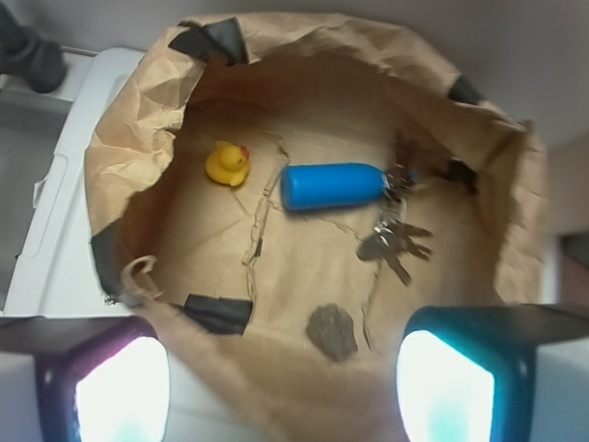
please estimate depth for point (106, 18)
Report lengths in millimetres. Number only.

231

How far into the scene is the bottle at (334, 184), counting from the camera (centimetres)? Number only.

23.7

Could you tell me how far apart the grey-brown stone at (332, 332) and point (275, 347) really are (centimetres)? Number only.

4.4

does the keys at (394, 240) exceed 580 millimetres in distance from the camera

No

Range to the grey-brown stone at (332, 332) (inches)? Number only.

9.5

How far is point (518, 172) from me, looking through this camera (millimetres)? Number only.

172

